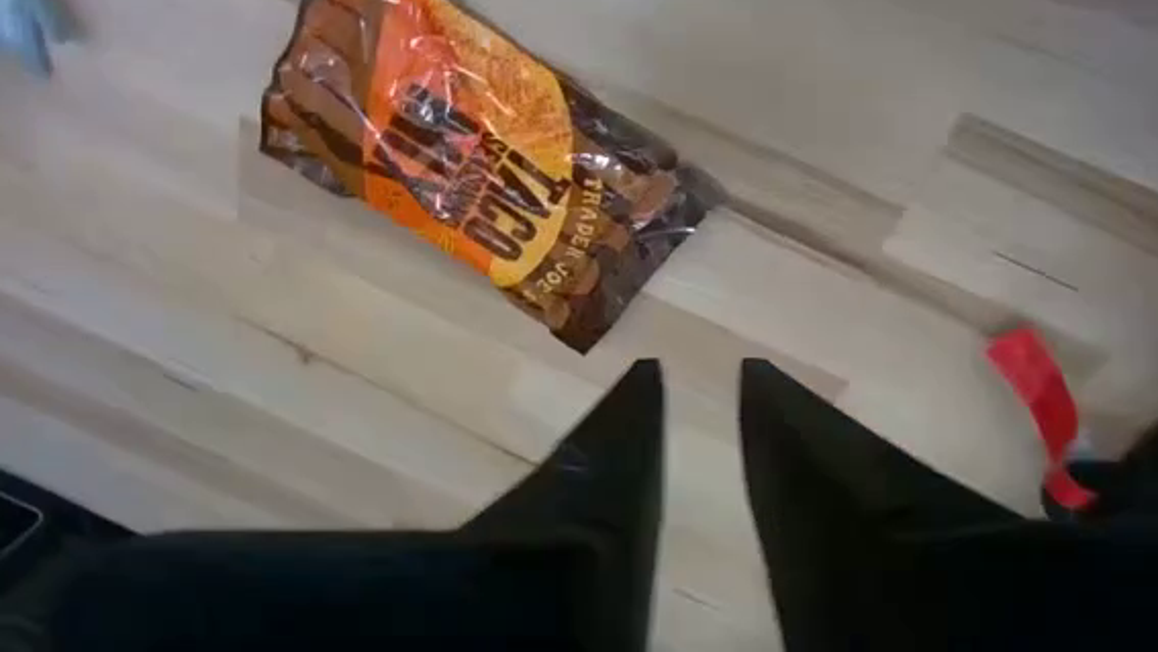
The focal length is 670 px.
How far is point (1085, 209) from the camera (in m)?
0.17
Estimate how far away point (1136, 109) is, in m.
0.15
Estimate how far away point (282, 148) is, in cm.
20.0
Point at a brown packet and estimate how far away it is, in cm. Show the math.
Pixel: (423, 119)
Endpoints: (295, 30), (647, 275)
Apparent size = √((647 - 295)² + (275 - 30)²) = 429 px
Physical size ≈ 11.9 cm
Depth = focal length · physical size / apparent size = 670 · 11.9 / 429 = 18.6 cm
